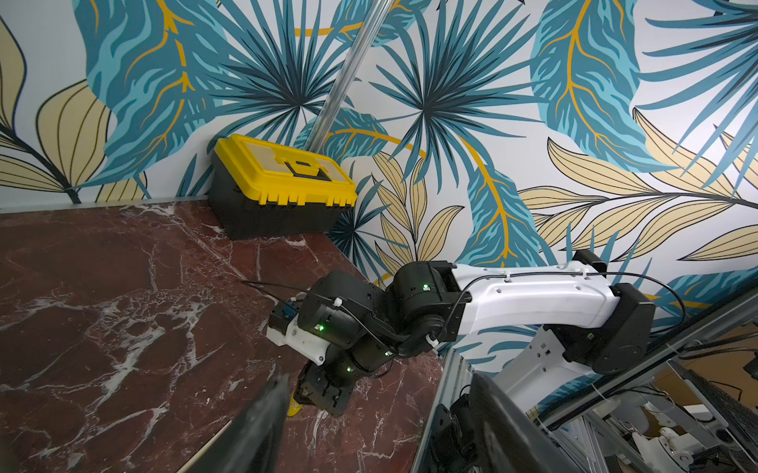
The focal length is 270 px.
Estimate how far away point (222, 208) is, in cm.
61.0
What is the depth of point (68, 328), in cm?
34.7
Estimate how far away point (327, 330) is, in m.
0.274
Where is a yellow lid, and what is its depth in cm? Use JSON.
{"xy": [277, 173], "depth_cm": 58.3}
